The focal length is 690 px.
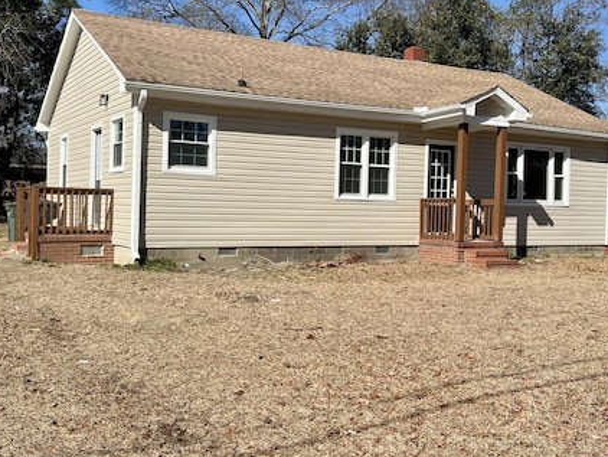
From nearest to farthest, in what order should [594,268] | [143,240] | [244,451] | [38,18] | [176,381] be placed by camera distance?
[244,451], [176,381], [143,240], [594,268], [38,18]

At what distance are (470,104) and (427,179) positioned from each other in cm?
208

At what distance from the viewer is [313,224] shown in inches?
525

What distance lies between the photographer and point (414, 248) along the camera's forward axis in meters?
14.5

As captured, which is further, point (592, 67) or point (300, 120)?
point (592, 67)

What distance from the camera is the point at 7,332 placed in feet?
22.4

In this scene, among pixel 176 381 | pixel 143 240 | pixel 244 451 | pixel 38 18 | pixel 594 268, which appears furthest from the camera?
pixel 38 18

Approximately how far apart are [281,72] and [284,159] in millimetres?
2183

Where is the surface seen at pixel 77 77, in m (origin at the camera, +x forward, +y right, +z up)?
(15.70, -5.25, 3.50)

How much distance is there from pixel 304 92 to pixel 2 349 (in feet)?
26.8

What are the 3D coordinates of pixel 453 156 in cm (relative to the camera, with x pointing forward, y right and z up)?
(1501, 322, 156)

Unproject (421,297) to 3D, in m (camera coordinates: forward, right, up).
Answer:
(9.34, 1.57, -0.93)

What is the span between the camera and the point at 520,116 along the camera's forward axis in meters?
13.8

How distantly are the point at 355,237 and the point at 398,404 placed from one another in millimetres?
9102

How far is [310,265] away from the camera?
42.6 feet

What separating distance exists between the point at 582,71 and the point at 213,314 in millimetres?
27624

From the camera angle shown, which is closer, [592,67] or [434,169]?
[434,169]

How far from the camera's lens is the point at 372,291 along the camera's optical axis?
9884 millimetres

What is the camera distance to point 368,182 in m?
13.9

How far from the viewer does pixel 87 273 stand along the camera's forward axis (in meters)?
11.0

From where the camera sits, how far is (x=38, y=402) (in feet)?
15.4

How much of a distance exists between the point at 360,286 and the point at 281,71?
5680 millimetres

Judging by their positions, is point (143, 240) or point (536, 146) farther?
point (536, 146)
